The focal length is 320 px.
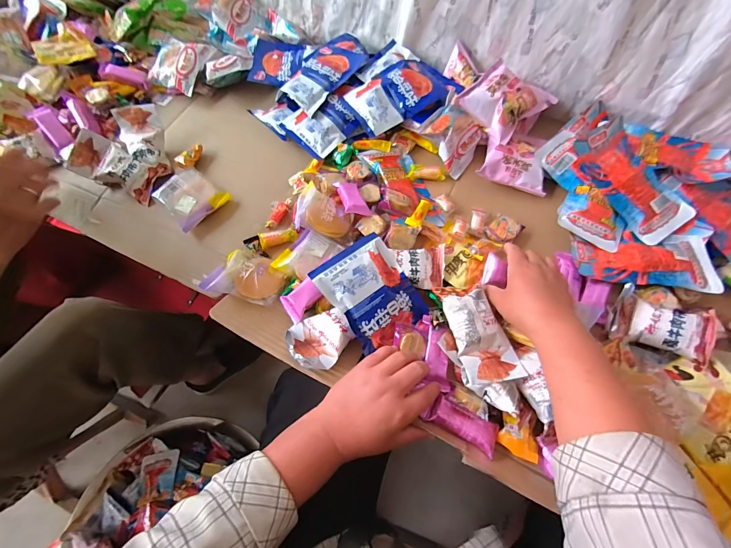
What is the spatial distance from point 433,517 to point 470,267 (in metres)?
0.69

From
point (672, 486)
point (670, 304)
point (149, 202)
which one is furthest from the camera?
point (149, 202)

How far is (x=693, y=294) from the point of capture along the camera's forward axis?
0.47 meters

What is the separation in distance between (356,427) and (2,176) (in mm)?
578

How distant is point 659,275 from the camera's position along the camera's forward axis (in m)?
0.47

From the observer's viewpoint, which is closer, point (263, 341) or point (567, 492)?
point (567, 492)

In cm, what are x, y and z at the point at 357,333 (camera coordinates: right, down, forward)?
(-1.1, 7.9, 42.7)

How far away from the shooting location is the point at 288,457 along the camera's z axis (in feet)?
1.08

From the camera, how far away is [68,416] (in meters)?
0.53

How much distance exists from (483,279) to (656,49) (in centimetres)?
42.9

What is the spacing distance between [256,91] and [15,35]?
0.54 meters

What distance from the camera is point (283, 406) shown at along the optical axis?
433 millimetres

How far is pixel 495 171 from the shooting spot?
54.5 centimetres

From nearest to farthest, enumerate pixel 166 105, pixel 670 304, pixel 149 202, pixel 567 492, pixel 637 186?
pixel 567 492
pixel 670 304
pixel 637 186
pixel 149 202
pixel 166 105

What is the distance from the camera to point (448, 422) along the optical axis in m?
0.39

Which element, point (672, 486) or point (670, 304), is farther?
point (670, 304)

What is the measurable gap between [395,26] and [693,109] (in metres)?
0.52

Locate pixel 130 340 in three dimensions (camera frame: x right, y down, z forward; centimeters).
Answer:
(-41.4, 11.7, 56.5)

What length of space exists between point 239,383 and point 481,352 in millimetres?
731

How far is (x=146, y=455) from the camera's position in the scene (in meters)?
0.70

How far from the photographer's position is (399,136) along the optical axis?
2.007ft

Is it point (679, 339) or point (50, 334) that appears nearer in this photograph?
point (679, 339)

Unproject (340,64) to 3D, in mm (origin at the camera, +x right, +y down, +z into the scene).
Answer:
(-47, -403, 619)
